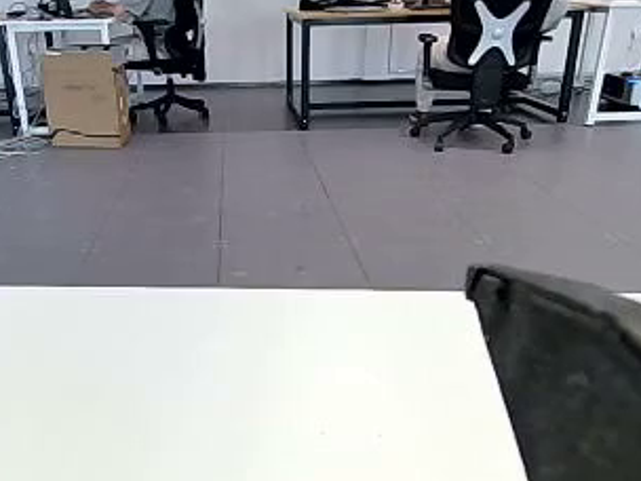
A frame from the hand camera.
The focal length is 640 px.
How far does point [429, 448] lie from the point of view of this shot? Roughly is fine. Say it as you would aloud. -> twenty-nine centimetres
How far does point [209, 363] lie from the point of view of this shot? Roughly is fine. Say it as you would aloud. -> thirty-four centimetres
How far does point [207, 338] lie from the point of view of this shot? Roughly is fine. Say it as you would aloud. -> thirty-six centimetres
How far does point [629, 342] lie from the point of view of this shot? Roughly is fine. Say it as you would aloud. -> seven centimetres
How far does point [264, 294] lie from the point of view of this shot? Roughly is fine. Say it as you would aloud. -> forty centimetres
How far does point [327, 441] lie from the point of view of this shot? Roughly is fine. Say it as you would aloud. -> twenty-nine centimetres
